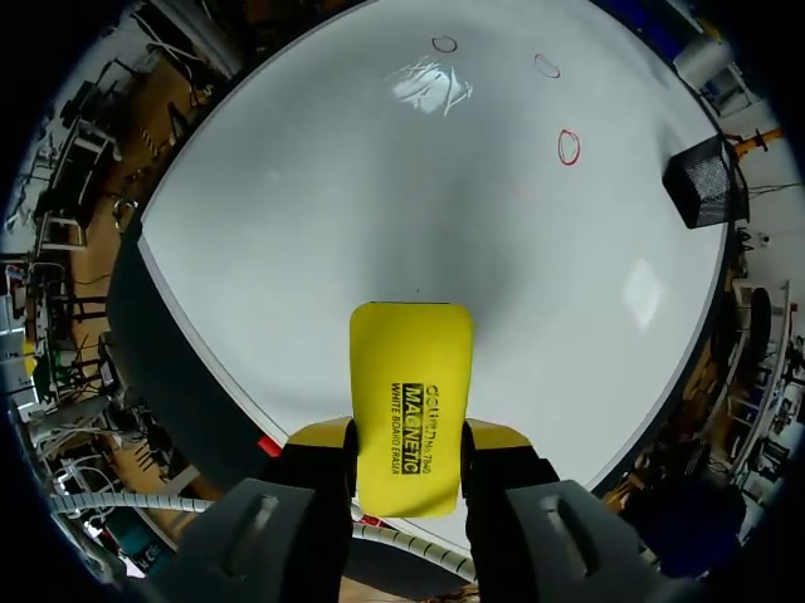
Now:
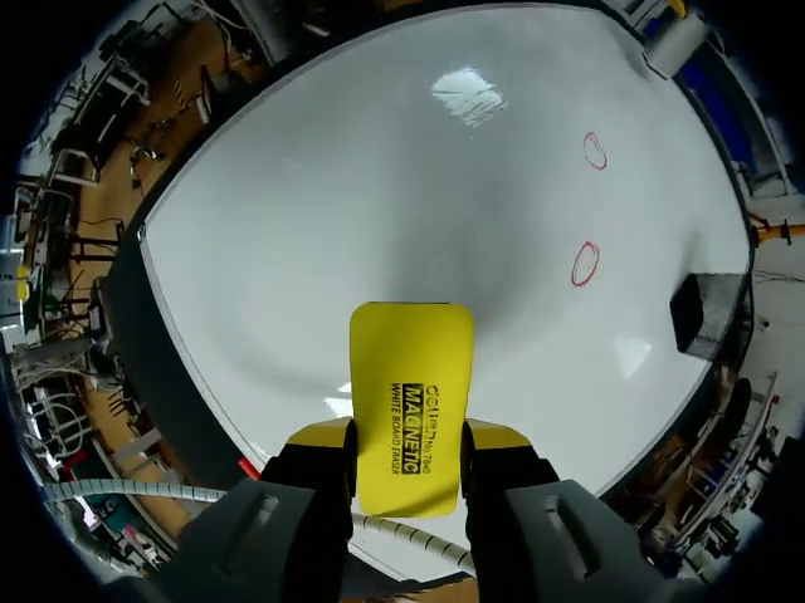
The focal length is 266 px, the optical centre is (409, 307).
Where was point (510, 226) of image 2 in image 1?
[488, 123]
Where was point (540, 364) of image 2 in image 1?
[560, 239]
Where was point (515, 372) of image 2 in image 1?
[538, 250]
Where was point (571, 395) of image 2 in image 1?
[602, 271]
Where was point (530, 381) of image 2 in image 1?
[556, 258]
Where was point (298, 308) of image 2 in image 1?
[303, 232]
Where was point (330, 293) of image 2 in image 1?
[333, 208]
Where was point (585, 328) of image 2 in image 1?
[590, 201]
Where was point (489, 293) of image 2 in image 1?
[488, 176]
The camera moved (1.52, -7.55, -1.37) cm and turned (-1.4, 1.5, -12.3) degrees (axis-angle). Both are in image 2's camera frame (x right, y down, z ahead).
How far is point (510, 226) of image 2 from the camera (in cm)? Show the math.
Match in image 1: (488, 123)
Lens distortion: too large to triangulate
Estimated depth: about 18.0 cm
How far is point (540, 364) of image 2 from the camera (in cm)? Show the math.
Match in image 1: (560, 239)
Lens distortion: too large to triangulate
Estimated depth: about 18.8 cm
